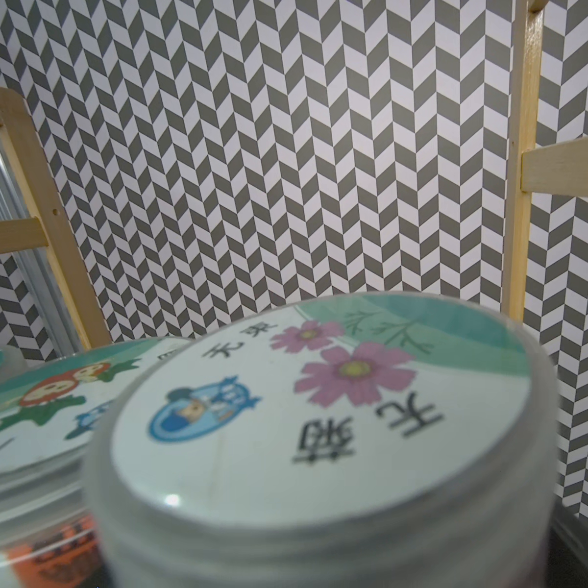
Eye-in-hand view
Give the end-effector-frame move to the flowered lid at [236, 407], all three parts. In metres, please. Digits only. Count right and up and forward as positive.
[-0.022, +0.040, -0.010]
